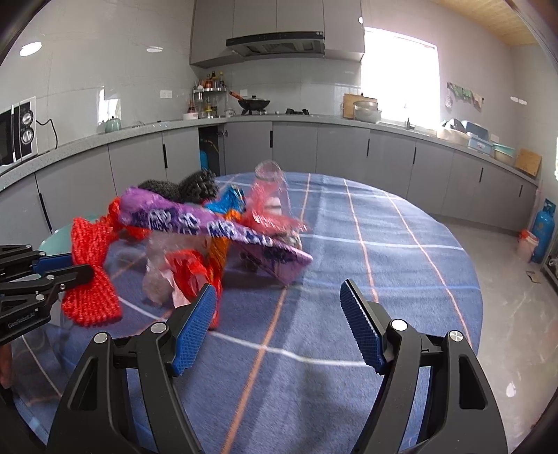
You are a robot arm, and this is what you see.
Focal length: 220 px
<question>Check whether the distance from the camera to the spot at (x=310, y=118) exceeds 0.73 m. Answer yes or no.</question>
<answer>Yes</answer>
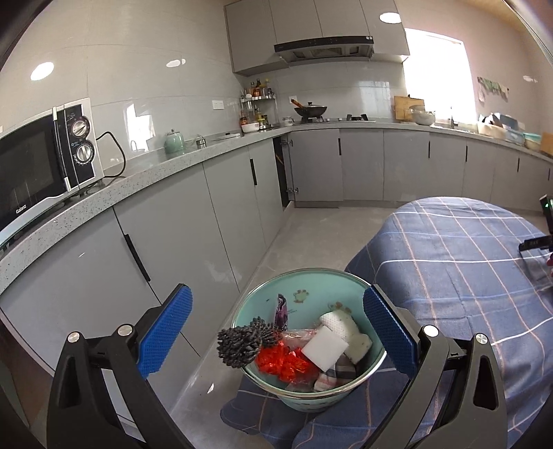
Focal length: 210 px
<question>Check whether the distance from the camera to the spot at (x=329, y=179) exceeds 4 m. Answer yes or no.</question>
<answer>No</answer>
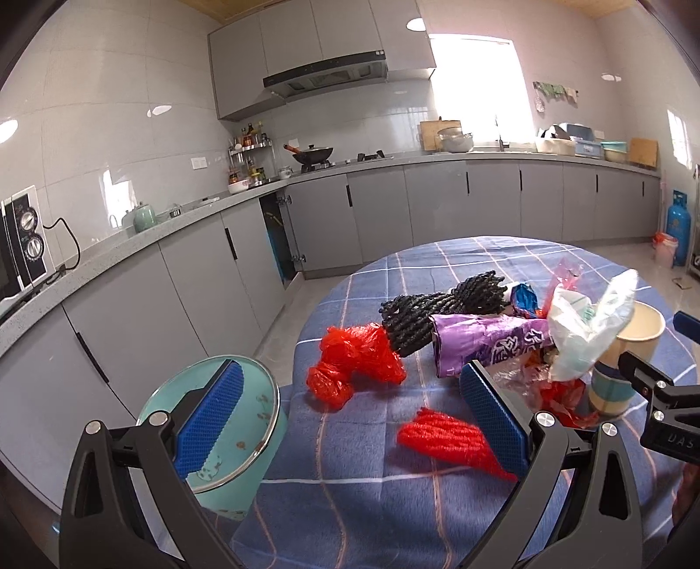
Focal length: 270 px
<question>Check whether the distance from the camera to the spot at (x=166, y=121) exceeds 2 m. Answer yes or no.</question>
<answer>No</answer>
